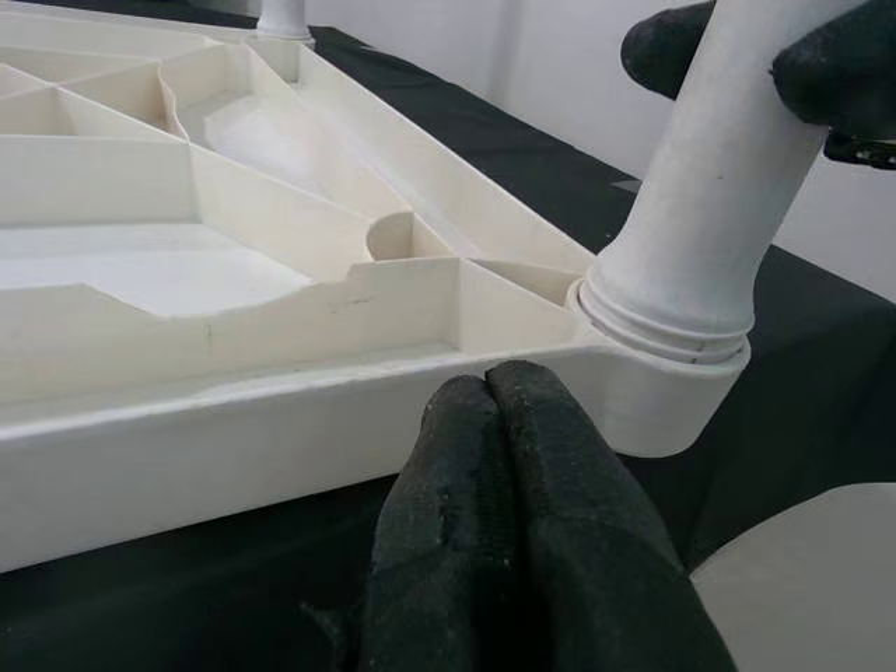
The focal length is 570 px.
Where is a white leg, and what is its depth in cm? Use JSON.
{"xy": [667, 290], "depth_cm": 14.7}
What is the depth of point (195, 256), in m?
0.221
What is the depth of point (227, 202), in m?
0.226
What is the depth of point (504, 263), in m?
0.182
